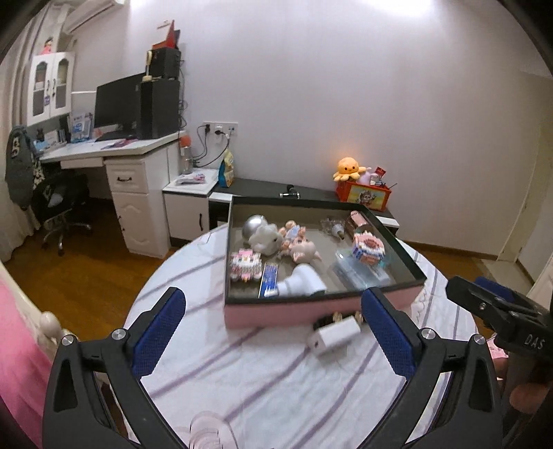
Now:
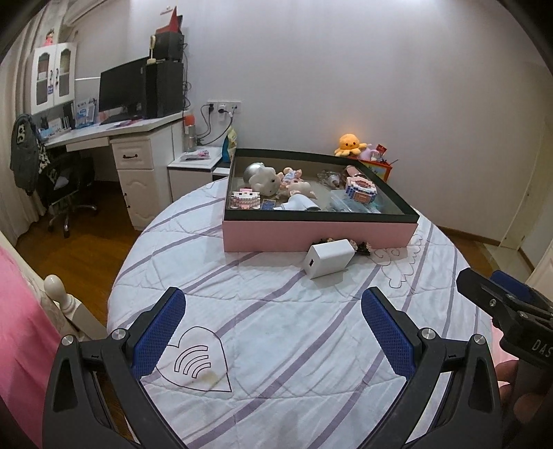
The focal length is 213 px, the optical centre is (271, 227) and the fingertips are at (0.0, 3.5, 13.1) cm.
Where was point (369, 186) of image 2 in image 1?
[377, 246]
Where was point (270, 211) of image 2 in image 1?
[274, 297]
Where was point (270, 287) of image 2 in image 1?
[274, 370]
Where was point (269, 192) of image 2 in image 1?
[271, 250]
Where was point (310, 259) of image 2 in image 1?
[315, 340]
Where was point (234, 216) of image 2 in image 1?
[236, 301]
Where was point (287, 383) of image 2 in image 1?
out of view
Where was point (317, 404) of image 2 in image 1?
out of view
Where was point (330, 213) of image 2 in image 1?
[337, 293]
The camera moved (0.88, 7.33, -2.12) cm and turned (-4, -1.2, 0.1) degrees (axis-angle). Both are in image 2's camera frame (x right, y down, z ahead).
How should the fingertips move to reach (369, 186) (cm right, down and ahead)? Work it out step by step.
In image 1: (377, 246)
Lens distortion: too large to triangulate
Estimated depth ≈ 31.8 cm
Right of the camera ≈ 16.1 cm
Down from the camera ≈ -6.7 cm
From the fingertips = (right, down, depth) - fingertips = (16.1, -6.7, 31.8) - (0.0, 3.5, 13.1) = (16.1, -10.2, 18.7) cm
If I closed now, would that point be between the fingertips? no
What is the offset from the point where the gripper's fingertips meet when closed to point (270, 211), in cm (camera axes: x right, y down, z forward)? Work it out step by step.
In image 1: (274, 297)
Lens distortion: small
Corrected for the turn = (274, 297) rotated by (4, 1.2, -0.1) degrees = (278, 281)
Shift in y = 281 - 211 = 70 px
Pixels from centre = 281 - 227 = 54 px
Depth = (focal length · move down - pixels from centre · move ahead) / shift = (213 · 7.33 - 54 · (-2.12)) / 70 = (1561.29 - (-114.48)) / 70 = 1675.77 / 70 = 23.9 cm
Right of the camera = (x - centre x) · depth / focal length = (270 - 271) · 23.9 / 213 = -0.1 cm
Down from the camera = (y - centre y) · depth / focal length = (211 - 227) · 23.9 / 213 = -1.8 cm
From the fingertips = (right, down, depth) - fingertips = (-0.1, -1.8, 23.9) - (0.0, 3.5, 13.1) = (-0.1, -5.3, 10.8) cm
If I closed now, would that point be between the fingertips? no
